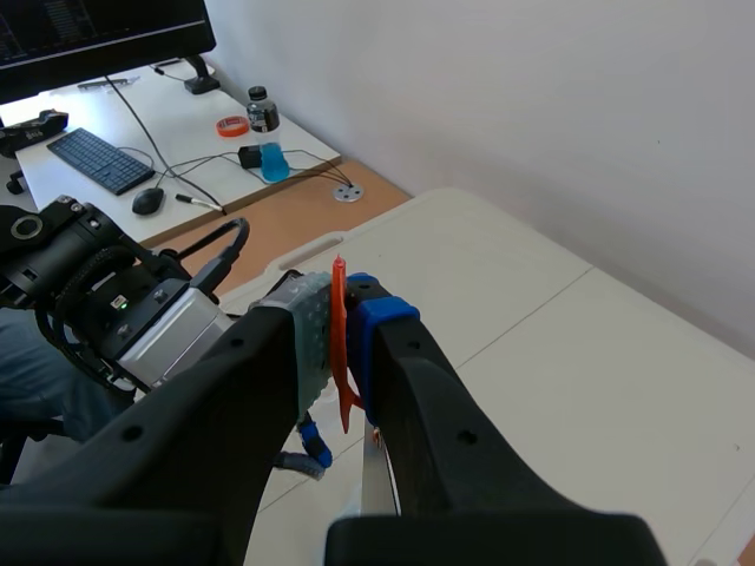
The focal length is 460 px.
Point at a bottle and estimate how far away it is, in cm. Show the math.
Location: (263, 111)
Edge pixels: (256, 86), (279, 181)
Span in pixels = sqrt((279 - 256)^2 + (181 - 86)^2) = 98 px
Actual span: about 23.1 cm
Distance = focal length * actual span / span in pixels = 460 * 23.1 / 98 = 108.4 cm
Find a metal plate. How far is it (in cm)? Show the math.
Location: (345, 193)
Edge pixels: (333, 193), (363, 193)
Span in pixels = 363 - 333 = 30 px
Actual span: about 7.5 cm
Distance = focal length * actual span / span in pixels = 460 * 7.5 / 30 = 115.0 cm
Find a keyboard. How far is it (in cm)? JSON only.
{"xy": [113, 170], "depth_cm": 120.5}
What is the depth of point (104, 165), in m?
1.228
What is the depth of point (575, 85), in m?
0.647
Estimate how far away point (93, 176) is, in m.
1.197
